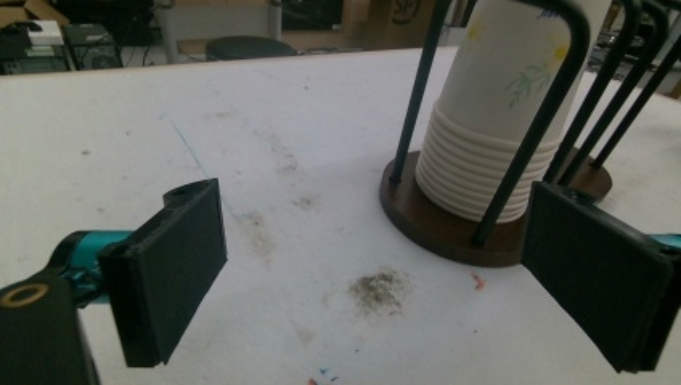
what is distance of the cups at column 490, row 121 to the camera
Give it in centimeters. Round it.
17 cm
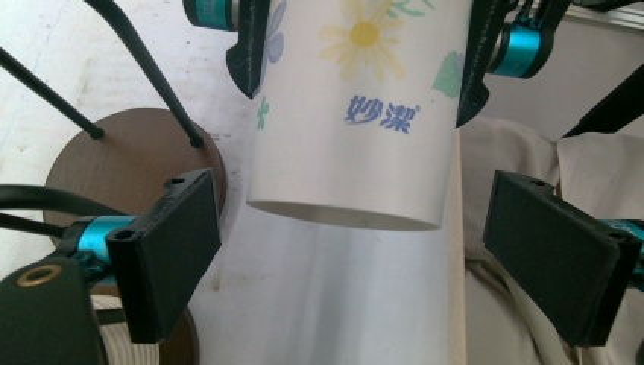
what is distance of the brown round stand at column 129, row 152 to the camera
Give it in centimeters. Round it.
21 cm
